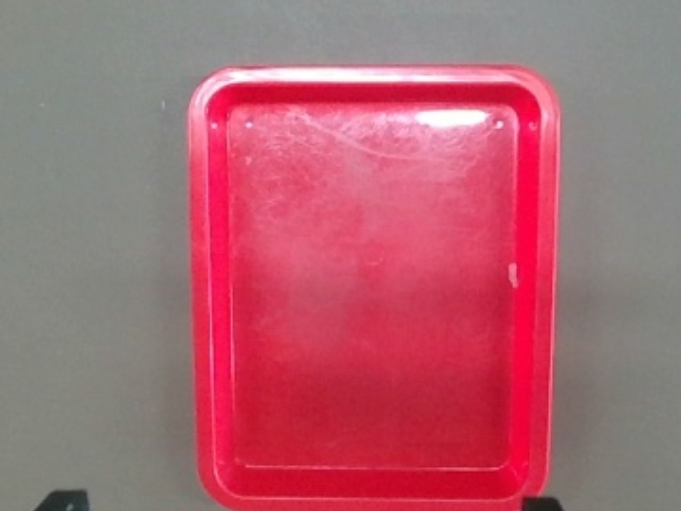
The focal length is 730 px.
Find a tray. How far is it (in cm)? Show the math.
Pixel: (375, 205)
Edge pixels: (193, 290), (553, 290)
Span in pixels = 553 - 193 = 360 px
True span: about 26.3 cm
Depth = focal length * true span / span in pixels = 730 * 26.3 / 360 = 53.3 cm
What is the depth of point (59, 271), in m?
0.57
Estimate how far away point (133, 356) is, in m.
0.57
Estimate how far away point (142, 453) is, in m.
0.58
